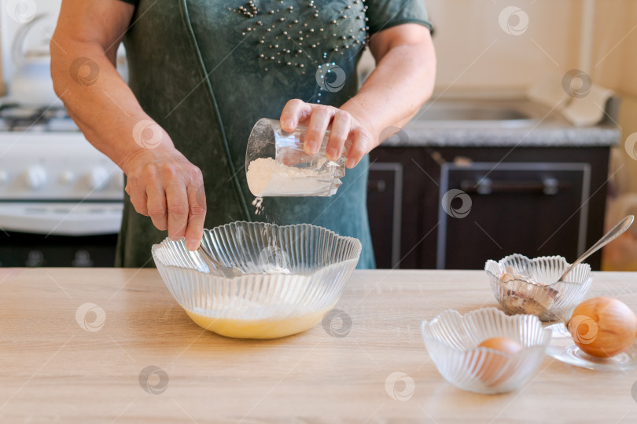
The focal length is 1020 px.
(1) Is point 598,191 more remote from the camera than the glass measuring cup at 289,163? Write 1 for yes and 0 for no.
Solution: 1
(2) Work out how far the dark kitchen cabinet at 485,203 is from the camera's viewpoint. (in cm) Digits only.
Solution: 205.8
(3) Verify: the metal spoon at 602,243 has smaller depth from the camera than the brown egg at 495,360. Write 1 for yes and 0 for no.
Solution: 0
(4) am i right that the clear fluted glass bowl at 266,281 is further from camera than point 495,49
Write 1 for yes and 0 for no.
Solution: 0
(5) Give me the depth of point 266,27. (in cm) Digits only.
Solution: 131.3
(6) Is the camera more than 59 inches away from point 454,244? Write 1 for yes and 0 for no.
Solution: 1
